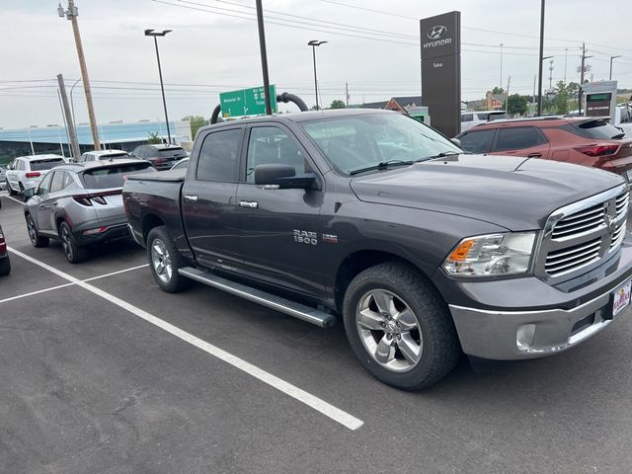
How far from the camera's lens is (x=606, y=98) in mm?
20000

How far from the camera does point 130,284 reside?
705 cm

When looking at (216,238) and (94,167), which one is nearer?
(216,238)

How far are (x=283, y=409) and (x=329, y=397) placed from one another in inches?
13.0

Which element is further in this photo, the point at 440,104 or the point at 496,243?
the point at 440,104

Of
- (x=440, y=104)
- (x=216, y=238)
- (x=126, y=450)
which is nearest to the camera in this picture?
(x=126, y=450)

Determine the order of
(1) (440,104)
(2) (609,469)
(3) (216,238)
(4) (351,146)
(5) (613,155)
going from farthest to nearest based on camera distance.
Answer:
(1) (440,104) → (5) (613,155) → (3) (216,238) → (4) (351,146) → (2) (609,469)

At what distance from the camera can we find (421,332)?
10.8ft

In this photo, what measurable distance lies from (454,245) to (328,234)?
1.05 m

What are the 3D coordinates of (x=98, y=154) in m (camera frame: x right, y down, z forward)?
(-6.24, -2.36, 14.78)

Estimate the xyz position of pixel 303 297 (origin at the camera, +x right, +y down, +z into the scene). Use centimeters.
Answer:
(-10, 51, 430)

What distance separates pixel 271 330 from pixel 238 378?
37.6 inches

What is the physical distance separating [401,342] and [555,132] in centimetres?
595

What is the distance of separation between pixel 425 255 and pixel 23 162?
22.2 metres

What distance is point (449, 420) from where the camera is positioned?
323 cm

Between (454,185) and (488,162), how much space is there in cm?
82

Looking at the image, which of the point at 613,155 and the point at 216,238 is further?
the point at 613,155

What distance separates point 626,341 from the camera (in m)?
4.08

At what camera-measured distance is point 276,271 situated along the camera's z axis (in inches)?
175

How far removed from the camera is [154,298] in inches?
248

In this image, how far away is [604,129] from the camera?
795 centimetres

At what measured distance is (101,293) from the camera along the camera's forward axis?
6.73m

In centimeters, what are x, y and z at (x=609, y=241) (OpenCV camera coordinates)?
(196, 3, 344)
